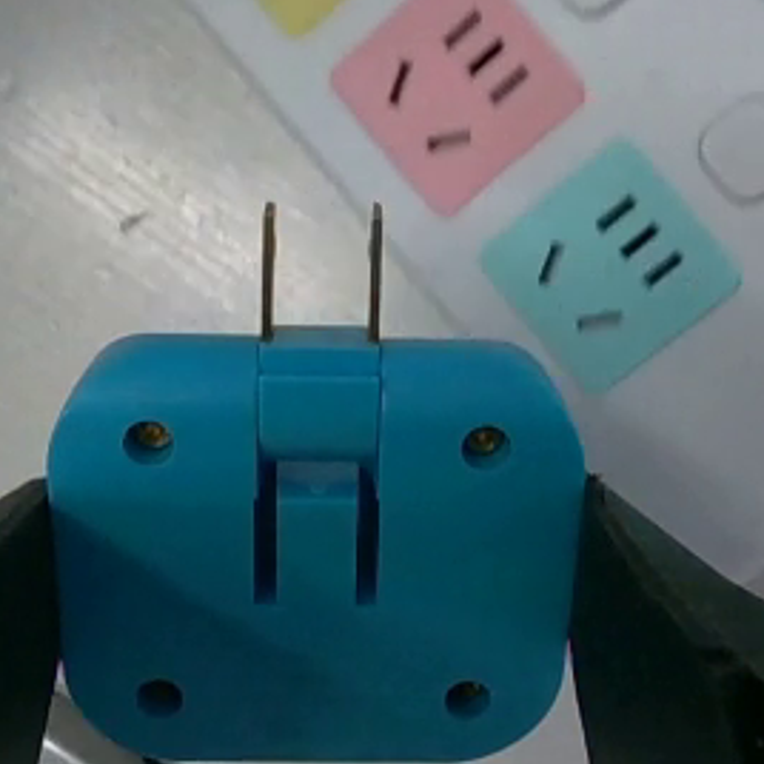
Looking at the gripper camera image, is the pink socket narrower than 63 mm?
yes

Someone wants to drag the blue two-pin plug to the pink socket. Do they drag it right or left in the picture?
right

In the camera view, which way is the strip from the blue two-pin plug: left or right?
right

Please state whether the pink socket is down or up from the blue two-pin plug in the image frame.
up

